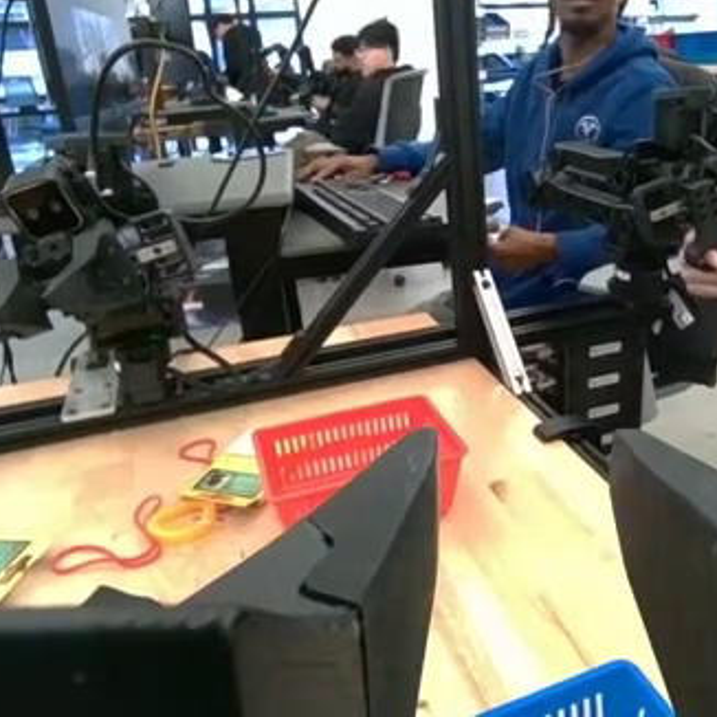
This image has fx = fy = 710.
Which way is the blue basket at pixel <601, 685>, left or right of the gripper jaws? Right, no doubt.
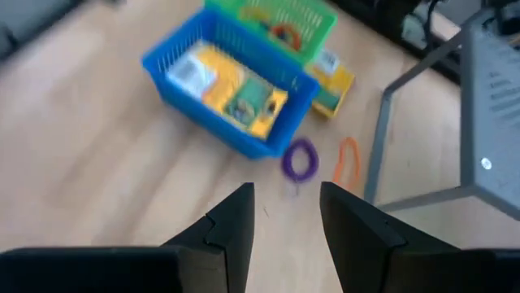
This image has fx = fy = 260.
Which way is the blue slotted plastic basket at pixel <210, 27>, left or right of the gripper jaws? Left, no doubt.
